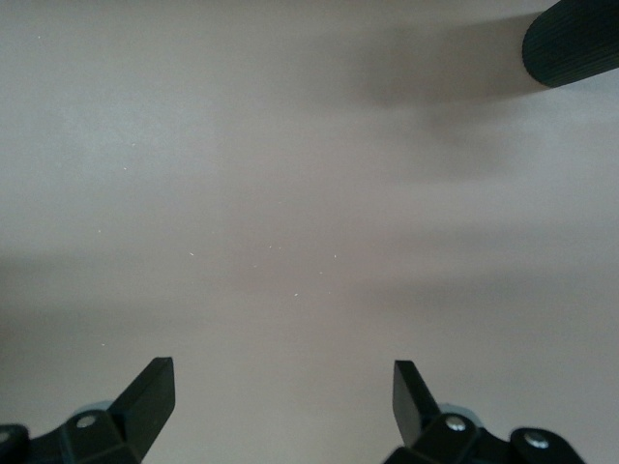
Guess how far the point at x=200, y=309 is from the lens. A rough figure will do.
54 cm
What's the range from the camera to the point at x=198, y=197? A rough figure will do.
51 cm
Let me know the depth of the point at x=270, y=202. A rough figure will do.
51 cm
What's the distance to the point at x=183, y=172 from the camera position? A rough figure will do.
50 cm
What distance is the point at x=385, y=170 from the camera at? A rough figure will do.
51 cm
